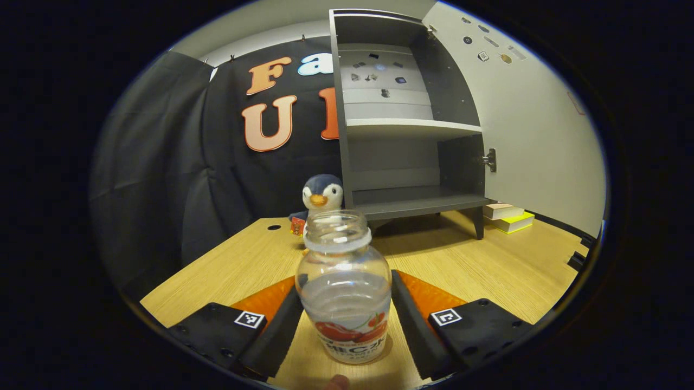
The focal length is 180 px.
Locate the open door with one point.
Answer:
[531,135]

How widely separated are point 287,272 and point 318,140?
64.8cm

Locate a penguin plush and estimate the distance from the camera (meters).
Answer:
(322,195), 0.371 meters

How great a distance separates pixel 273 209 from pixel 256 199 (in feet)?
0.377

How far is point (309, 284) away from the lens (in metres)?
0.100

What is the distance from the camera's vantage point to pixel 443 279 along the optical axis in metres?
0.263

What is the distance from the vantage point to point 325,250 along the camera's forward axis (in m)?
0.100

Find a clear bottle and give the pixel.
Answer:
(344, 296)

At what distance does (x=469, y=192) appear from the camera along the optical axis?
1.327 feet

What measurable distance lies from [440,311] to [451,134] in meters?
0.467

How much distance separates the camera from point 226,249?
1.443ft

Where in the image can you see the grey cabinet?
(400, 135)

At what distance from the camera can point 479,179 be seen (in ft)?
1.162

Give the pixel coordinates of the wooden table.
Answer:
(488, 266)

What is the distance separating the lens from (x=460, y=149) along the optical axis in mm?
419

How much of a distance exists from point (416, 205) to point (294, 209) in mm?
638

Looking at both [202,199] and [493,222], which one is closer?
[493,222]

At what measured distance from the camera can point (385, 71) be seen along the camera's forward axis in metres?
0.526

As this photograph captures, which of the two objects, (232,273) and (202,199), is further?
(202,199)

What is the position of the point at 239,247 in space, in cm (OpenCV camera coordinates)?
(-34.5, 18.6, 46.4)

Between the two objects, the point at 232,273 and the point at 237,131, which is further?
the point at 237,131

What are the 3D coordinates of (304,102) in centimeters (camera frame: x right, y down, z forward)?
(-20.3, -52.9, 71.8)
